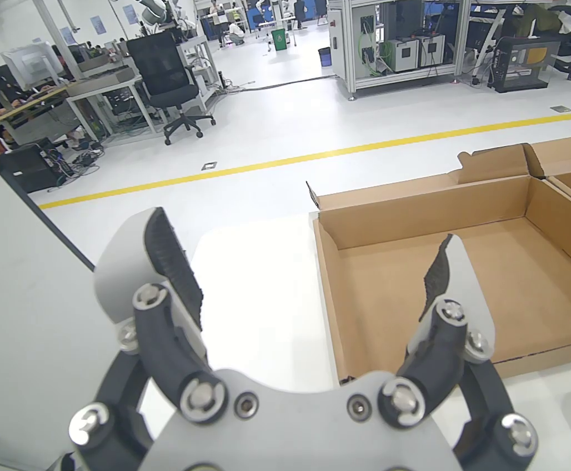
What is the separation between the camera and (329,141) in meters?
2.218

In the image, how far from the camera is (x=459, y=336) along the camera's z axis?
73 millimetres

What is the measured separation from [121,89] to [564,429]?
4575 mm

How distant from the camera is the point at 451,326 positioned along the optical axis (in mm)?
75

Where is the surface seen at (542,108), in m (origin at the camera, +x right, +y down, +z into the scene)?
(2.159, -1.061, 1.927)

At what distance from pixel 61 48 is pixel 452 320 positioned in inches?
194.69

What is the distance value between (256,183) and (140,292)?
1.931m

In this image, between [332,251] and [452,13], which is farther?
[452,13]

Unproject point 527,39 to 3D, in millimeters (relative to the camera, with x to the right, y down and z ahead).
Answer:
(2206, -1789, 2028)

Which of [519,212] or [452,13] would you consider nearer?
[519,212]

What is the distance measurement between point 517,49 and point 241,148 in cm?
274.6

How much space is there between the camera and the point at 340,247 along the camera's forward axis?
0.402 m

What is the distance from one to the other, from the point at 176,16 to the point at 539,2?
387.5 cm

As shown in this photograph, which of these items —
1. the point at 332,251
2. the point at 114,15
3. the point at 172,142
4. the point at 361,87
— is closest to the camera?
the point at 332,251

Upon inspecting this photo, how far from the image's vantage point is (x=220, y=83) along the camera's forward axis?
13.244ft

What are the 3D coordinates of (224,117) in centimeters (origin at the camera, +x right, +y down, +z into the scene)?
(-75.1, -145.3, 323.0)

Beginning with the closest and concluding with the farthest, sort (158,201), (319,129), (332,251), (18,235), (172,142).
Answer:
(332,251) < (18,235) < (158,201) < (319,129) < (172,142)

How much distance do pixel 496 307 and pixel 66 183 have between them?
143.76 inches

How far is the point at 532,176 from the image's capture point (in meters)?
0.344

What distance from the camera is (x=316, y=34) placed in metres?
5.172

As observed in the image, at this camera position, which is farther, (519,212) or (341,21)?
(341,21)

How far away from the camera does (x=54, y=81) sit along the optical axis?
3179 mm

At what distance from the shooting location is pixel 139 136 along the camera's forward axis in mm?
3355
